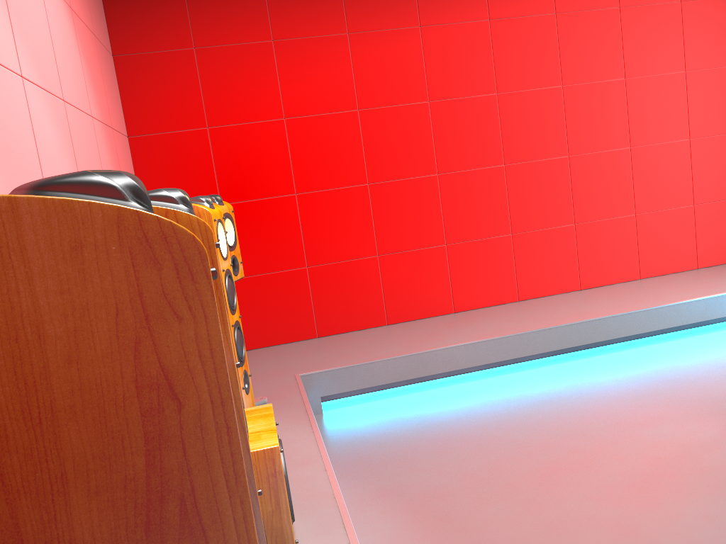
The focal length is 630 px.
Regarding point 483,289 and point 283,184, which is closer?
point 283,184

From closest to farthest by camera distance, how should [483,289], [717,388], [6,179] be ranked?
[6,179]
[717,388]
[483,289]

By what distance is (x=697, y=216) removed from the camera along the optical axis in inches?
190

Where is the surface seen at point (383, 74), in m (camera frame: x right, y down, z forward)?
(0.14, -1.33, 4.24)

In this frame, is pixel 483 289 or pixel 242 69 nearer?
pixel 242 69

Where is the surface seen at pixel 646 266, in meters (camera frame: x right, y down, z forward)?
(2.16, -0.04, 4.79)

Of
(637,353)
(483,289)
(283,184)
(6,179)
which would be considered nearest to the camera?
(6,179)

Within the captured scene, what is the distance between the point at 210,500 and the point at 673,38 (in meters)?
5.16

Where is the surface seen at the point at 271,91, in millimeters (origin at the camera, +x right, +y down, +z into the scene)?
(-596, -1185, 4111)

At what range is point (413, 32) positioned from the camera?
4.25m

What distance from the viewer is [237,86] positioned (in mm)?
4064

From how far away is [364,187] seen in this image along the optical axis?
169 inches

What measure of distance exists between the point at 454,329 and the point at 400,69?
1787 mm

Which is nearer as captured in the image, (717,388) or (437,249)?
(717,388)

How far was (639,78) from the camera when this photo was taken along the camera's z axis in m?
4.61

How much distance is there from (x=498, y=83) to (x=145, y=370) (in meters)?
4.34

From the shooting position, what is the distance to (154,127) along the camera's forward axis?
13.1ft

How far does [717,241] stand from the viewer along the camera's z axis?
489 cm

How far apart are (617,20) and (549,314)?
7.28ft

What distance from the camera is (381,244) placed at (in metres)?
4.37

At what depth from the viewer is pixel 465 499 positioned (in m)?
2.45

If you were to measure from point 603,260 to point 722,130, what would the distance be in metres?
1.36

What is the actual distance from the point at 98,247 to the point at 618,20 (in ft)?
16.1
